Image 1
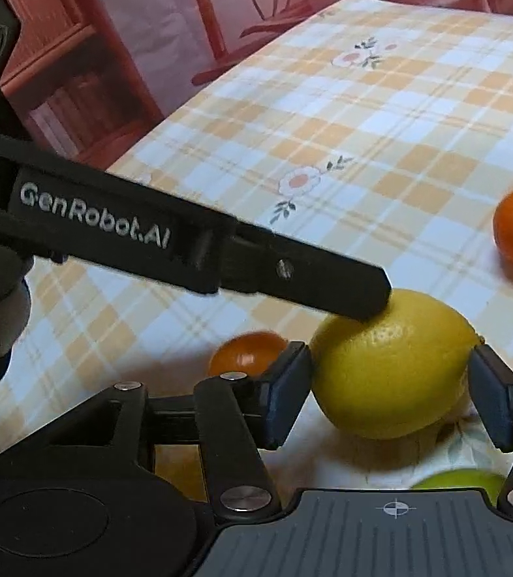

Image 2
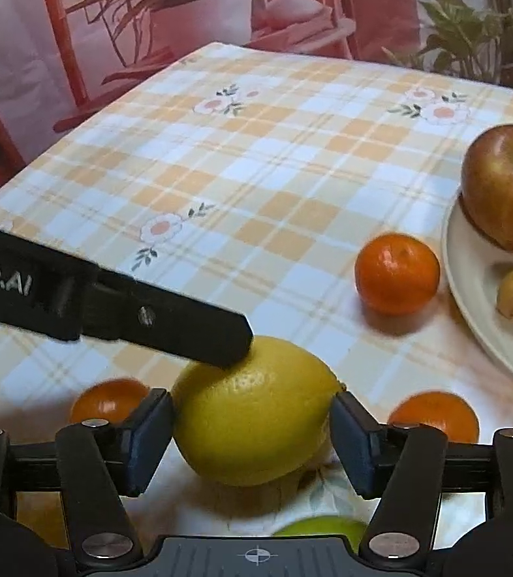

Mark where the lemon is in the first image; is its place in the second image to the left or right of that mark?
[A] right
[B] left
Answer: [B]
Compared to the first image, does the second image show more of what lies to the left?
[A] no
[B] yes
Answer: [A]
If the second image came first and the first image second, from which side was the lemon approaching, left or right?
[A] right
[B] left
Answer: [B]
